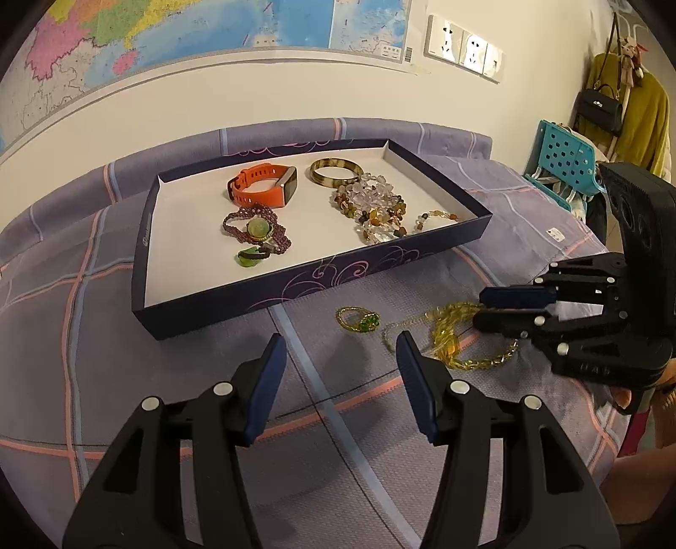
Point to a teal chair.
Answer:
(566,156)

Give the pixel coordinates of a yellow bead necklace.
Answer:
(448,334)

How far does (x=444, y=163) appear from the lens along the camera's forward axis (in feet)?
1.17

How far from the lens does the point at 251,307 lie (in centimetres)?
15.0

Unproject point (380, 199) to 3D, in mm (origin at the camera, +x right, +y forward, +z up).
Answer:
(39, 238, 69)

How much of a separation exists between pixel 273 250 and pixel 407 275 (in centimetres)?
10.1

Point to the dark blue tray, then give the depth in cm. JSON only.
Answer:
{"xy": [296, 292], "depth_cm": 15.9}

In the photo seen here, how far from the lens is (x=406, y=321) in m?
0.16

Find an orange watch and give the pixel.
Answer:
(262, 186)

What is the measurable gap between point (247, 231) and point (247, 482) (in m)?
0.17

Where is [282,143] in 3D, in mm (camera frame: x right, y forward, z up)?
(-79, 316, 175)

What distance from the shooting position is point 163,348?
126mm

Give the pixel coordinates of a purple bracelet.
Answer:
[258, 230]

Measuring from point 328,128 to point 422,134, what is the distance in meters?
0.19

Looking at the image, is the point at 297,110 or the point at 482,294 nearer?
the point at 482,294

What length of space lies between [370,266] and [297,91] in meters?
0.29

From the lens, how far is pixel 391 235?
0.701ft

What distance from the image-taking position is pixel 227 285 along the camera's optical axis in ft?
0.42

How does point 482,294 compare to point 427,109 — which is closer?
point 482,294

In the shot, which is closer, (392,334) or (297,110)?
(392,334)

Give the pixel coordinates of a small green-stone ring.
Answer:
(359, 321)

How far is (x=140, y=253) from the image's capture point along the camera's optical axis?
0.14 m

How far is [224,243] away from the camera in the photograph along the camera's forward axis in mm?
189
